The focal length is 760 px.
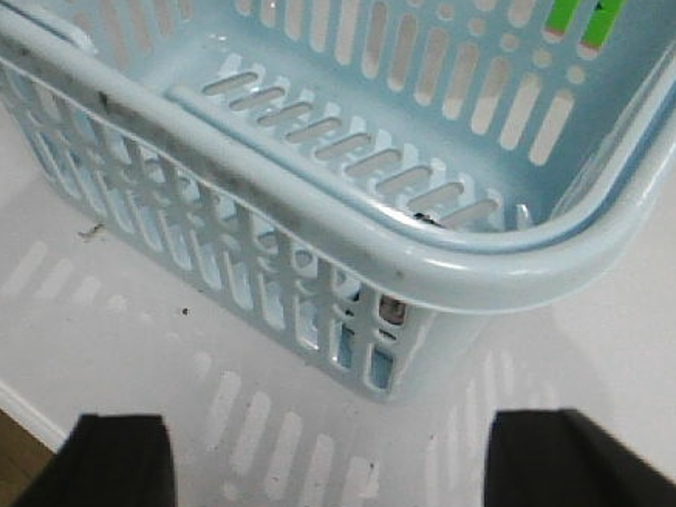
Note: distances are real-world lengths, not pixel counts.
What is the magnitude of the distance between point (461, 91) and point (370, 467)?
22.0cm

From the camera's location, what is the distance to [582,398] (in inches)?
15.51

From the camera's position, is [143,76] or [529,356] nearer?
[529,356]

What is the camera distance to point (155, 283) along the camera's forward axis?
41.1 cm

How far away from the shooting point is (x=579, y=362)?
405mm

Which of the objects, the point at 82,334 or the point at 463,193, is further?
the point at 463,193

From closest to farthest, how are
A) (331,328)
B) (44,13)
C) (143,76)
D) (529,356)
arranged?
(44,13)
(331,328)
(529,356)
(143,76)

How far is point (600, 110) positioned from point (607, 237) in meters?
0.181

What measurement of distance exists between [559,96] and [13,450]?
1006 millimetres

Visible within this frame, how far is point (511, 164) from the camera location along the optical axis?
445mm

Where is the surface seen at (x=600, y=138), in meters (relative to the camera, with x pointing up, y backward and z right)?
(0.055, -0.375, 0.127)

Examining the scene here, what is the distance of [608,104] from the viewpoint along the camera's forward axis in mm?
374

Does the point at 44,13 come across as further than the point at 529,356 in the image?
No

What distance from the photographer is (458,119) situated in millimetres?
446

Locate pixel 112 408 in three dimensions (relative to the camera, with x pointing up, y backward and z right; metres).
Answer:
(-0.077, -0.372, -0.111)

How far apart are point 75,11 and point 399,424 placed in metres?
0.271

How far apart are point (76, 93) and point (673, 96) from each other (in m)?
0.194

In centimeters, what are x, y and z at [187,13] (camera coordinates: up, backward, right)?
(15.3, -48.6, -9.6)

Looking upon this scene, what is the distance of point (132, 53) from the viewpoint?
0.448 m

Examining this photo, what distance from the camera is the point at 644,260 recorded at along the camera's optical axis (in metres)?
0.443

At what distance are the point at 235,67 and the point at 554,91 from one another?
0.676 ft

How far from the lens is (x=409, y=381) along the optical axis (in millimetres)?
339

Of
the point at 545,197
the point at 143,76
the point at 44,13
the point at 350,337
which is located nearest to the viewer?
the point at 44,13
